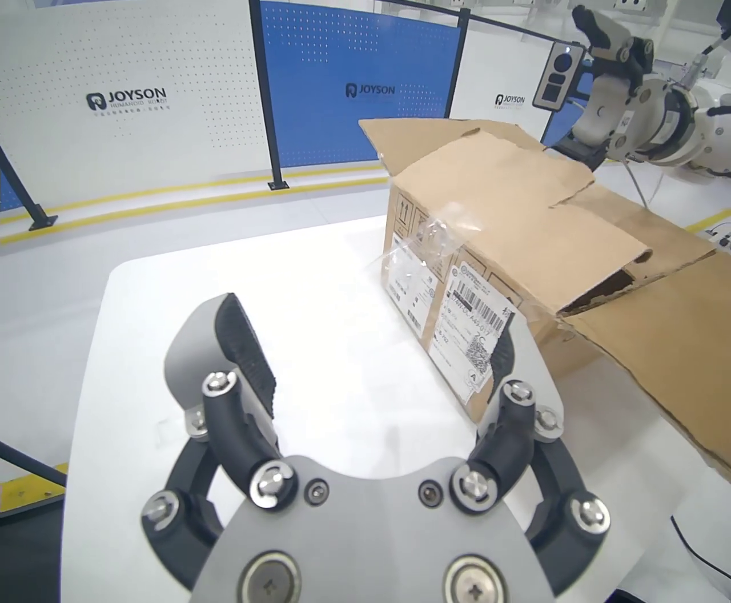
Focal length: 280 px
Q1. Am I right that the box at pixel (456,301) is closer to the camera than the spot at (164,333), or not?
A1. yep

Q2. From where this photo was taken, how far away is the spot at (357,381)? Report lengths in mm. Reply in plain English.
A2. The spot at (357,381) has a depth from the camera of 307 mm.

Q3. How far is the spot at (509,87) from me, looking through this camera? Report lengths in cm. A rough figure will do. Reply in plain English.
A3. The spot at (509,87) is at a depth of 229 cm.

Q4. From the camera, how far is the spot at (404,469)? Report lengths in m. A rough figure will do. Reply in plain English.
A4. The distance between the lens and the spot at (404,469) is 0.25 m.

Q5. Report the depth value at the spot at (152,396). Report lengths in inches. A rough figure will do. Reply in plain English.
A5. Relative to the camera, the spot at (152,396) sits at a depth of 11 in.

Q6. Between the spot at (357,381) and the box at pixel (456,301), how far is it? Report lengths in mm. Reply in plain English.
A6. The direct distance between the box at pixel (456,301) and the spot at (357,381) works out to 141 mm.

